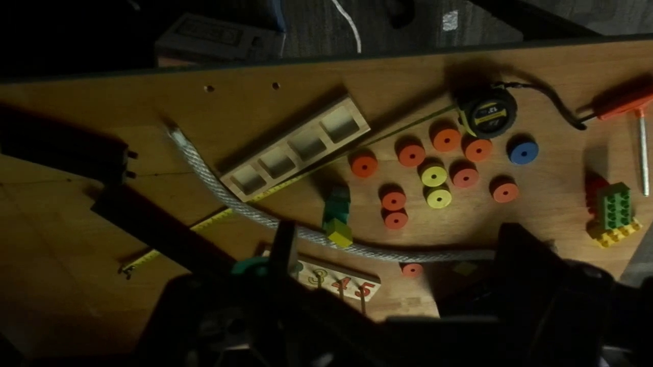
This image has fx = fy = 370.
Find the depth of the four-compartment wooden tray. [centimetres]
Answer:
49.9
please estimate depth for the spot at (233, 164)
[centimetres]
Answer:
52.5
